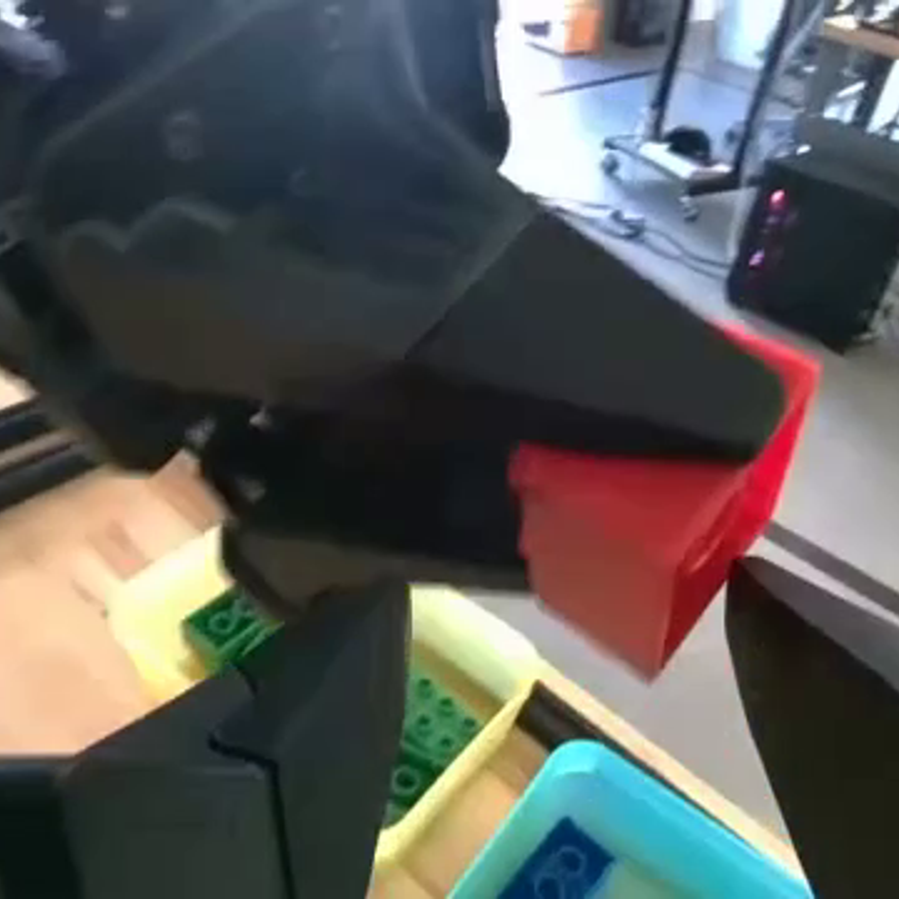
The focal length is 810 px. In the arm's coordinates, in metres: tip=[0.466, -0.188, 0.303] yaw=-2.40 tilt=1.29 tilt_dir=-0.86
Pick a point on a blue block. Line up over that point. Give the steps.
Blue block: pixel (575, 852)
Where the gripper would land: (579, 588)
Gap right in the image ≈ 0.055 m
Gap up in the image ≈ 0.111 m (measured in the arm's xy plane; from this camera angle, the point appears below the landing spot)
Image right, in the arm's axes = (cos(yaw), sin(yaw)) = (cos(-2.40), sin(-2.40)) = (-0.737, -0.675)
Image up, in the arm's axes = (-sin(yaw), cos(yaw)) = (0.675, -0.737)
Move = gap right * image right + gap up * image up = 0.055 * (-0.737, -0.675) + 0.111 * (0.675, -0.737) = (0.034, -0.119) m
New position = tip + move = (0.466, -0.188) + (0.034, -0.119) = (0.500, -0.307) m
Length of the move = sqrt(0.034^2 + (-0.119)^2) = 0.124 m
Already lined up (within 0.02 m)? 0.124 >= 0.02, so no
